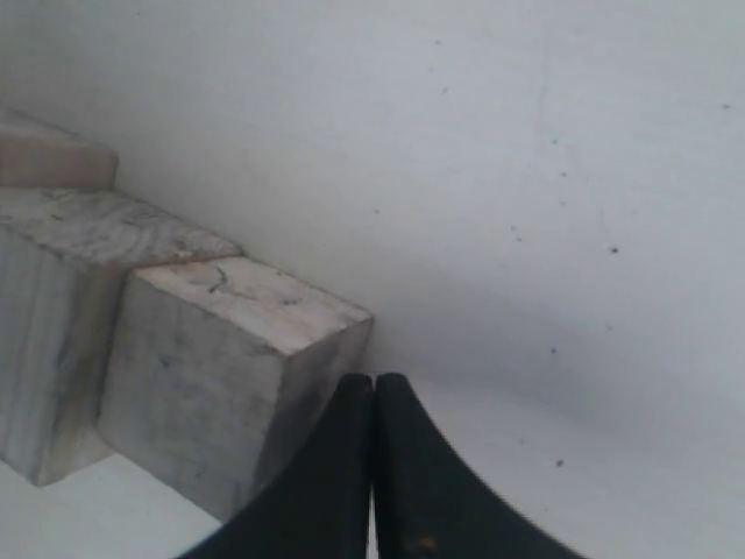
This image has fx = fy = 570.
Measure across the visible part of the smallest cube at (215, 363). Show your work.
Actual size ~ 5.0 cm
Edges: (144, 468), (278, 271)
Size in the image = sqrt((278 - 144)**2 + (468 - 271)**2) = 238 px
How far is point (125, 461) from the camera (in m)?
0.17
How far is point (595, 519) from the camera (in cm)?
11.7
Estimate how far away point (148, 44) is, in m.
0.15
